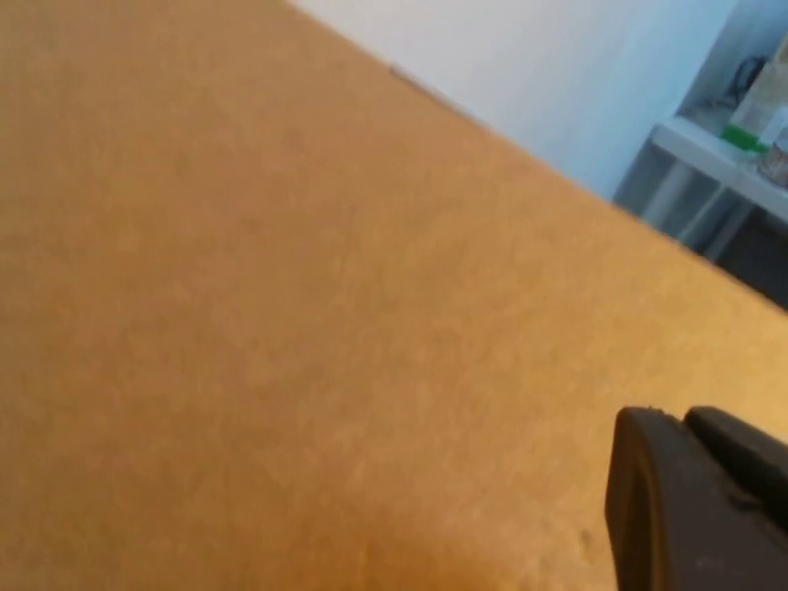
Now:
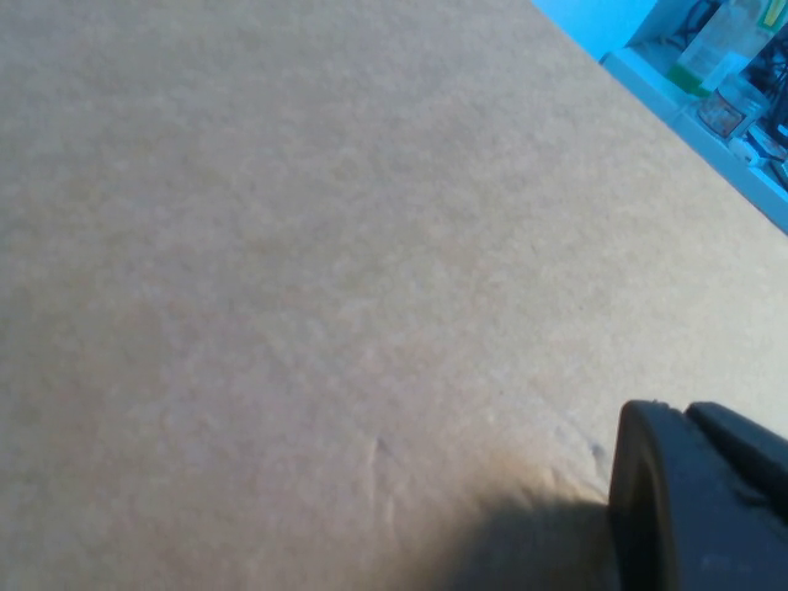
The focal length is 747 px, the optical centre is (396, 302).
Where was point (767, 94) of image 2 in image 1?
out of view
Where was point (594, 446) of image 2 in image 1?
[582, 531]
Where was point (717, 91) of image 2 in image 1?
[775, 145]
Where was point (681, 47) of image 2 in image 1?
[732, 107]
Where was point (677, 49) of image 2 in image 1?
[729, 110]
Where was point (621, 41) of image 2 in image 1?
[668, 111]
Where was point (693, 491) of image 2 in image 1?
on the gripper
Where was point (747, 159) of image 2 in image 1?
out of view
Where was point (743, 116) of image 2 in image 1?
out of view
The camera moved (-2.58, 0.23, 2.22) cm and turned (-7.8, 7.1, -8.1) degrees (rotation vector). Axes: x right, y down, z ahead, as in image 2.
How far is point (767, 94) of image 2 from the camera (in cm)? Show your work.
Same point in image 1: out of view, so can't triangulate
Depth ≈ 171.8 cm
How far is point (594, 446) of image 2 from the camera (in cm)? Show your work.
Same point in image 1: (582, 531)
Lens distortion: small
Corrected for the turn = (582, 531) rotated by (7.8, -7.1, 8.1) degrees = (457, 436)
Shift in x = 457 - 594 = -137 px
Pixels from centre = 457 - 396 = 61 px
Depth = (focal length · move right - pixels from centre · move ahead) / shift = (747 · (-2.58) - 61 · 2.22) / (-137) = (-1927.26 - 135.42) / (-137) = -2062.68 / (-137) = 15.1 cm
